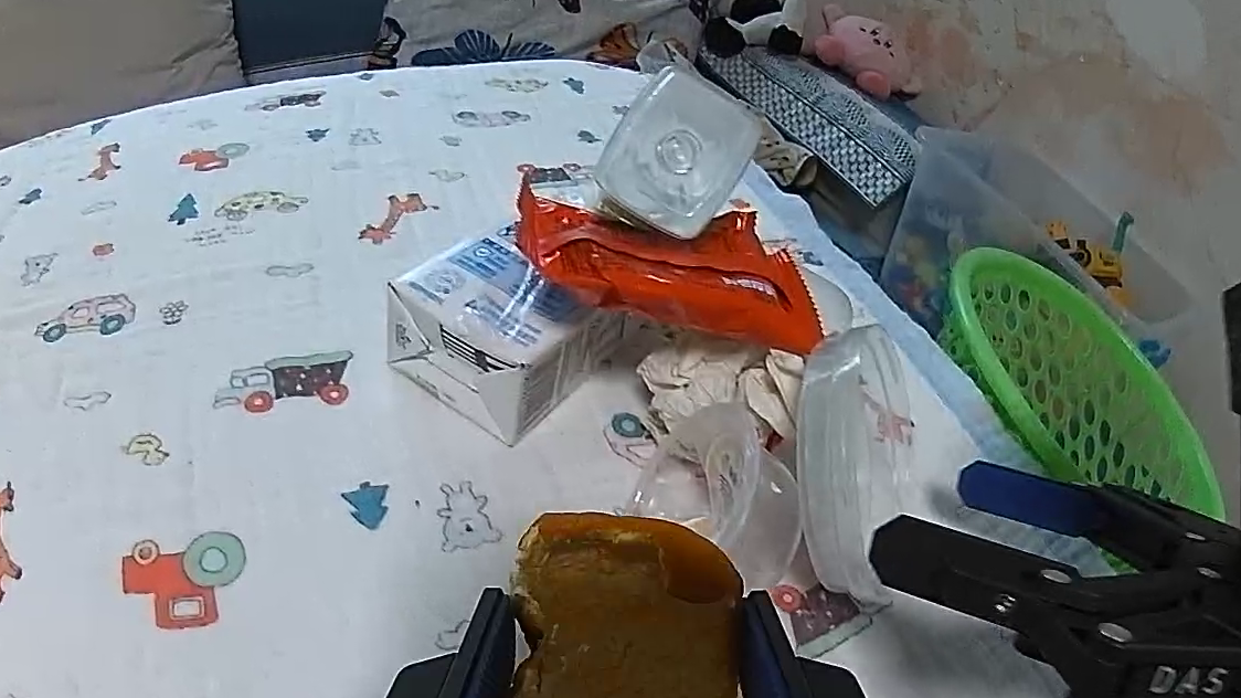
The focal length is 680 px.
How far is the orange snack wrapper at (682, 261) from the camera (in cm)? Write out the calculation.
Physical size: about 10.5 cm
Edges: (519, 224), (808, 291)
Size in pixels = sqrt((808 - 519)^2 + (291 - 224)^2) = 297 px
Depth = focal length * physical size / size in pixels = 680 * 10.5 / 297 = 24.0 cm
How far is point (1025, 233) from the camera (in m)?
0.718
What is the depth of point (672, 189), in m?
0.226
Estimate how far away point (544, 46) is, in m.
1.014
